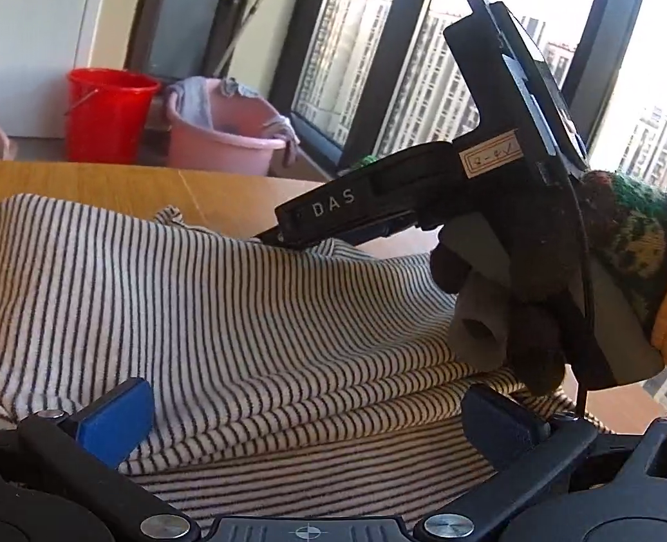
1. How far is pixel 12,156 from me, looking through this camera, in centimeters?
about 136.6 cm
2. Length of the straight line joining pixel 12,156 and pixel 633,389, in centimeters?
about 177.6 cm
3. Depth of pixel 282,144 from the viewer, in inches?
about 57.7 in
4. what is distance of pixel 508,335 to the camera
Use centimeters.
about 19.3 cm
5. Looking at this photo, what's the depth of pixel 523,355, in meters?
about 0.188 m
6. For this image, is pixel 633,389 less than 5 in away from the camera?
nope
